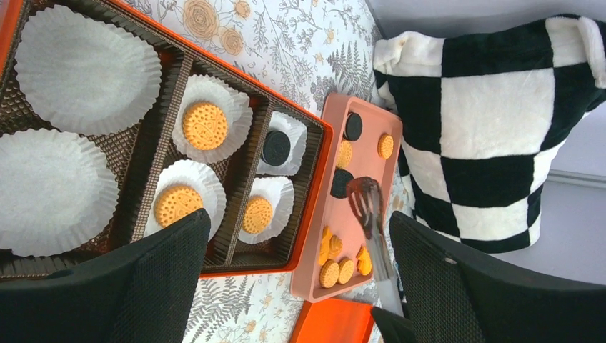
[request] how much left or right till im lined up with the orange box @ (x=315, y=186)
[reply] 17 mm to the right
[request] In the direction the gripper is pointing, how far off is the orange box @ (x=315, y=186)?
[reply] 173 mm
